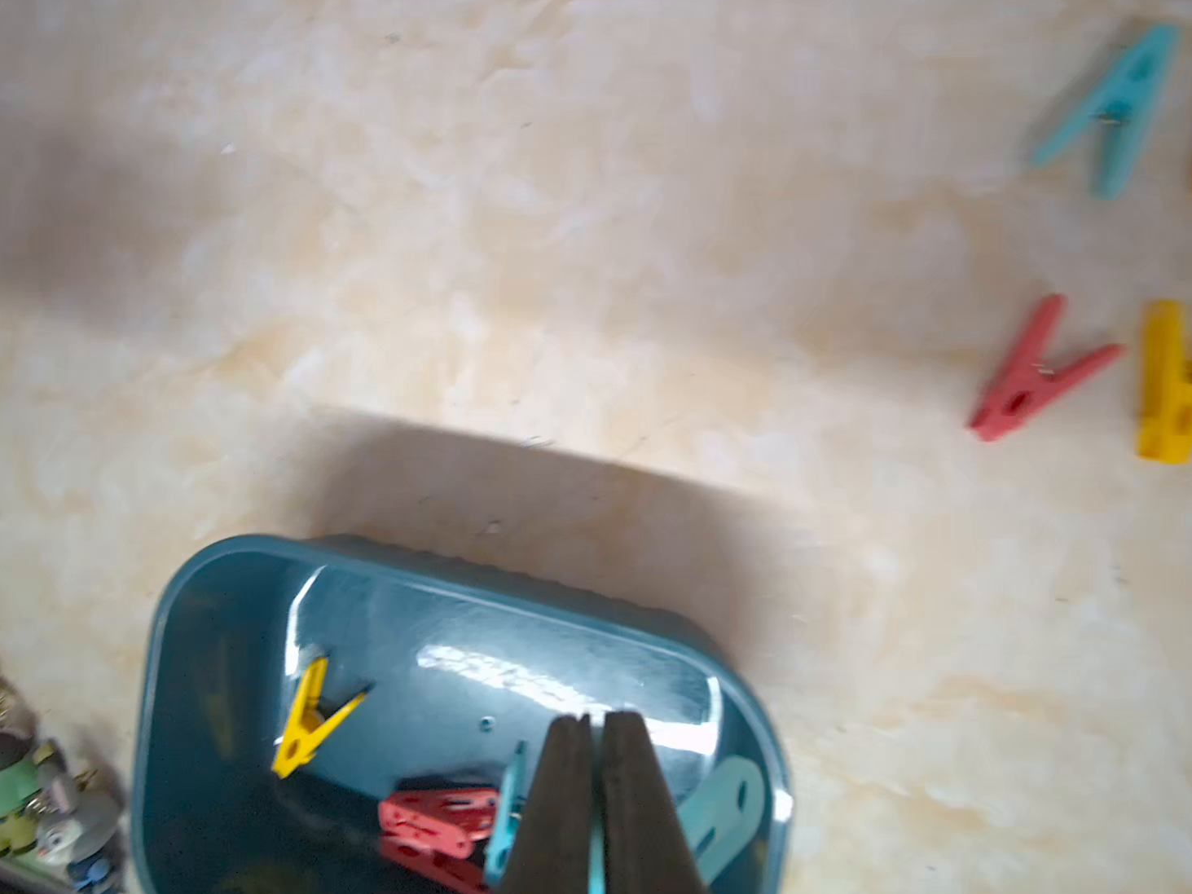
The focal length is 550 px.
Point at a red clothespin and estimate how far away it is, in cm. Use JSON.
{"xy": [436, 819], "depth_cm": 25.0}
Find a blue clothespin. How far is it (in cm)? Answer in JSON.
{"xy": [1120, 103], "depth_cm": 20.4}
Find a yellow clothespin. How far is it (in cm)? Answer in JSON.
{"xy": [1185, 388], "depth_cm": 20.1}
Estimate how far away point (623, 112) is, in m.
0.245
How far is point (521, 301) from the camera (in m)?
0.255
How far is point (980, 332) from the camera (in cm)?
22.3
